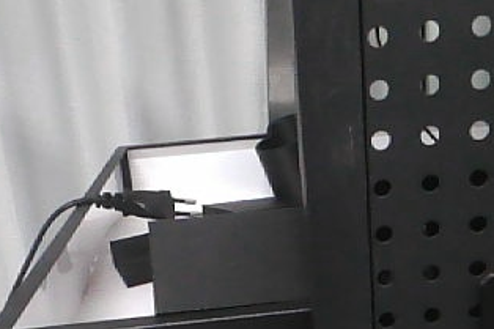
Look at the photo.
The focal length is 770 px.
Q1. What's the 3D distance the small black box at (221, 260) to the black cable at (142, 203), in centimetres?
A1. 19.8 centimetres

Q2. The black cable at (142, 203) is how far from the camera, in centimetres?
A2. 50.4 centimetres

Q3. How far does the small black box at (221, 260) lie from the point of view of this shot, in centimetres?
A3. 32.0 centimetres

